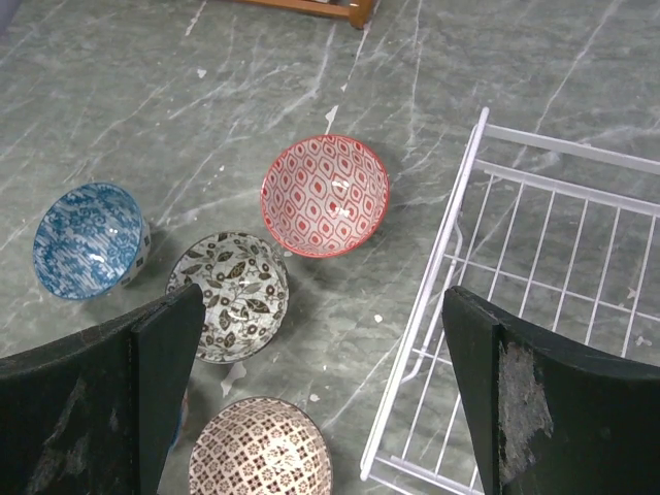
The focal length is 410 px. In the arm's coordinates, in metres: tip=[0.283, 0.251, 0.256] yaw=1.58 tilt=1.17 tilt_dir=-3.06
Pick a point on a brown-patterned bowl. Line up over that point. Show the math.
Brown-patterned bowl: at (262, 448)
Where the gripper would land: (379, 333)
Gap right in the image ≈ -0.107 m
Gap up in the image ≈ -0.102 m
Image right, in the arm's axes = (cos(yaw), sin(yaw)) = (cos(1.58), sin(1.58)) = (-0.009, 1.000)
Image up, in the arm's axes = (-sin(yaw), cos(yaw)) = (-1.000, -0.009)
Move = gap right × image right + gap up × image up = -0.107 × (-0.009, 1.000) + (-0.102) × (-1.000, -0.009) = (0.103, -0.106) m
Goal = tip + move = (0.283, 0.251) + (0.103, -0.106) = (0.386, 0.145) m
Length of the move = √(0.103² + (-0.106)²) = 0.148 m
Lined up to begin with (within 0.02 m)? 0.148 ≥ 0.02, so no
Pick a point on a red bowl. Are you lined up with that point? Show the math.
Red bowl: at (326, 186)
Where the gripper would land: (379, 333)
Gap right in the image ≈ -0.050 m
Gap up in the image ≈ 0.146 m
Image right, in the arm's axes = (cos(yaw), sin(yaw)) = (cos(1.58), sin(1.58)) = (-0.009, 1.000)
Image up, in the arm's axes = (-sin(yaw), cos(yaw)) = (-1.000, -0.009)
Move = gap right × image right + gap up × image up = -0.050 × (-0.009, 1.000) + 0.146 × (-1.000, -0.009) = (-0.146, -0.051) m
Goal = tip + move = (0.283, 0.251) + (-0.146, -0.051) = (0.137, 0.200) m
Length of the move = √((-0.146)² + (-0.051)²) = 0.155 m
Lined up (within 0.02 m)? 0.155 ≥ 0.02, so no
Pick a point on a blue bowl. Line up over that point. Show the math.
Blue bowl: at (93, 241)
Where the gripper would land: (379, 333)
Gap right in the image ≈ -0.307 m
Gap up in the image ≈ 0.098 m
Image right, in the arm's axes = (cos(yaw), sin(yaw)) = (cos(1.58), sin(1.58)) = (-0.009, 1.000)
Image up, in the arm's axes = (-sin(yaw), cos(yaw)) = (-1.000, -0.009)
Move = gap right × image right + gap up × image up = -0.307 × (-0.009, 1.000) + 0.098 × (-1.000, -0.009) = (-0.095, -0.308) m
Goal = tip + move = (0.283, 0.251) + (-0.095, -0.308) = (0.188, -0.057) m
Length of the move = √((-0.095)² + (-0.308)²) = 0.322 m
Lined up to begin with (within 0.02 m)? 0.322 ≥ 0.02, so no
